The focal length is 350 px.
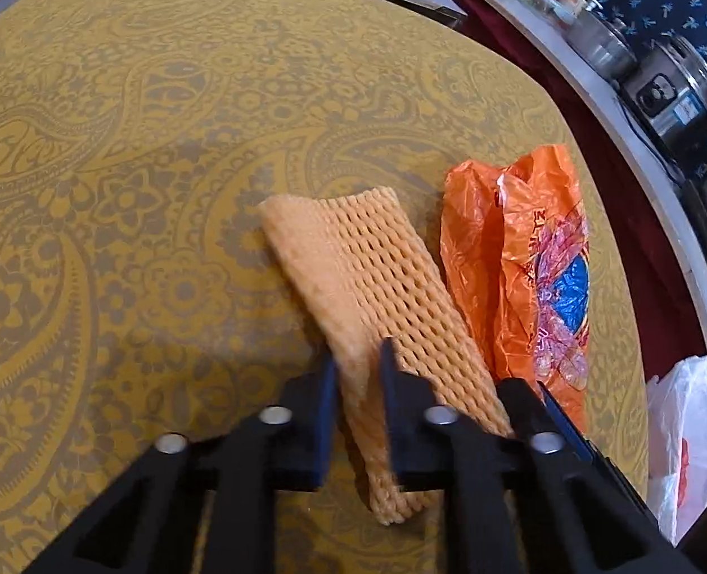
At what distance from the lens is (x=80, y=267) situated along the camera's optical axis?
4.20 inches

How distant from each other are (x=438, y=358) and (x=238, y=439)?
81mm

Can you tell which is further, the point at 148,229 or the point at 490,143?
the point at 490,143

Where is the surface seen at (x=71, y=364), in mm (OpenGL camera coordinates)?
(-104, -31, -94)

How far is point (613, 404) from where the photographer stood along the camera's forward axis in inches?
7.06

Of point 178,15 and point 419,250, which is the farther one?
point 178,15

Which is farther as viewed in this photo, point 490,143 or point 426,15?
point 426,15

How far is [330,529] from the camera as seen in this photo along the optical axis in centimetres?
10.6

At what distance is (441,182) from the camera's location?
0.624ft

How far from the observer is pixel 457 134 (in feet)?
0.72

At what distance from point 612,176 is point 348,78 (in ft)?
1.55

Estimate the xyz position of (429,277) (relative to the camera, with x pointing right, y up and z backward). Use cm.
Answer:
(3.1, 0.4, -13.9)

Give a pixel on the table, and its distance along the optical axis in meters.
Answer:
(104, 176), 0.122 meters

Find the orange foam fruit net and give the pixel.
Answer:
[357, 277]

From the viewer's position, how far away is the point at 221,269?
129 mm

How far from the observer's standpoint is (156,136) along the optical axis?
0.14 m

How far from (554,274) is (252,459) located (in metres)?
0.14

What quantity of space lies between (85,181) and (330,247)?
0.12 metres

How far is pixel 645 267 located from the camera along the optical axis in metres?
0.41
